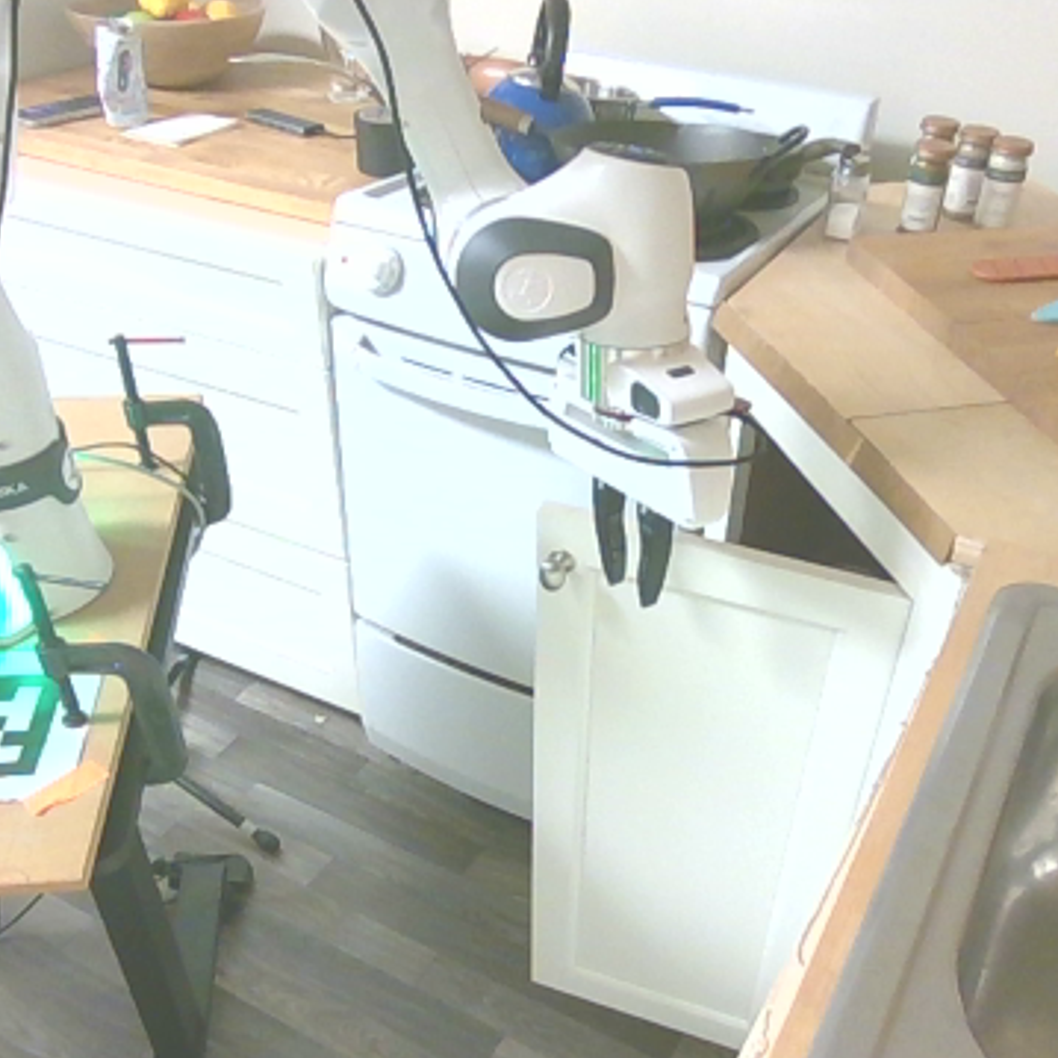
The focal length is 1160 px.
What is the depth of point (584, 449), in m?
0.946
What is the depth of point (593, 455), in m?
0.937
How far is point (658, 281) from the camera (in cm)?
81.4
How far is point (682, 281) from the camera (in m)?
0.825
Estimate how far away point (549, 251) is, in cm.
77.3
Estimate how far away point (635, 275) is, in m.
0.809
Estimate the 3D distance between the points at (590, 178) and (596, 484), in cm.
25.6
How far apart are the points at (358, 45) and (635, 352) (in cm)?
26.9
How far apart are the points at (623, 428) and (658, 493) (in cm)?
6.1
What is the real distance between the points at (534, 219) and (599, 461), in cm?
21.4
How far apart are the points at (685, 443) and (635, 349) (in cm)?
7.9
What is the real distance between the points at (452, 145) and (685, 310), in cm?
20.8
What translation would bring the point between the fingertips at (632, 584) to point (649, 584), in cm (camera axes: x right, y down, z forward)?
1.3, 0.1, -3.1
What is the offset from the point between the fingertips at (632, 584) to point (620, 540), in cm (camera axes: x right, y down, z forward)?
-1.0, -3.7, -0.1
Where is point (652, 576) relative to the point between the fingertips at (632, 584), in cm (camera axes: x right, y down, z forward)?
1.5, -0.6, -3.5
